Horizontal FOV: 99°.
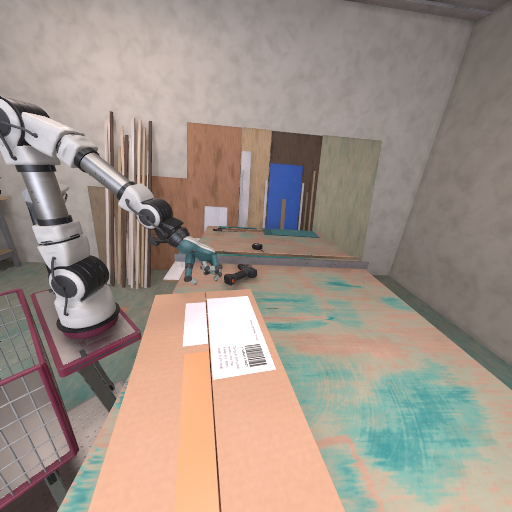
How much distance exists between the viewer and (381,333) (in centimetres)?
92.2

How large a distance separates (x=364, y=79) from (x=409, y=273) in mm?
2450

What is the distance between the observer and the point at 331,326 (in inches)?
36.96

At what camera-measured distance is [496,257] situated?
201.3cm

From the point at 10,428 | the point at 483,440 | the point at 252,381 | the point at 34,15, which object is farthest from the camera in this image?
the point at 34,15

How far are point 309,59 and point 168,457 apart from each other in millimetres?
3178

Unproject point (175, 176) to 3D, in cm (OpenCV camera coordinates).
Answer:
(-98.1, -96.8, 265.8)

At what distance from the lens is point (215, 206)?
2648 millimetres

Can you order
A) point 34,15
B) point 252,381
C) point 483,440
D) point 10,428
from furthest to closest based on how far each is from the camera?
point 34,15 > point 10,428 > point 483,440 > point 252,381

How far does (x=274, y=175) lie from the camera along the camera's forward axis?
262.6 centimetres

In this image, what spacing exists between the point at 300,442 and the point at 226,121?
284.2cm

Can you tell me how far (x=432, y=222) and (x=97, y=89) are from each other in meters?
4.078

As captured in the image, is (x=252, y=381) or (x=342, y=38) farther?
(x=342, y=38)

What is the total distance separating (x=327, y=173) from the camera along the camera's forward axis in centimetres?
269.0

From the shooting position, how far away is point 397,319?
1.022 m

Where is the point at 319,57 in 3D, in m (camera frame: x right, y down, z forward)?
(0.674, -2.107, 2.316)

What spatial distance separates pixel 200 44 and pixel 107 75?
100.9 cm

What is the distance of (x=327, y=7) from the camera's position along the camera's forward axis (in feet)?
7.117

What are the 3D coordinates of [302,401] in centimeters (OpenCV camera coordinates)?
(13.3, 41.6, 62.3)

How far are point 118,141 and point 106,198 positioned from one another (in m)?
0.663

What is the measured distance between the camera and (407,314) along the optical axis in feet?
3.498

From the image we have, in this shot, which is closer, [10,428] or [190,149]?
[10,428]

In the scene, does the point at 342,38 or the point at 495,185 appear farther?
the point at 342,38
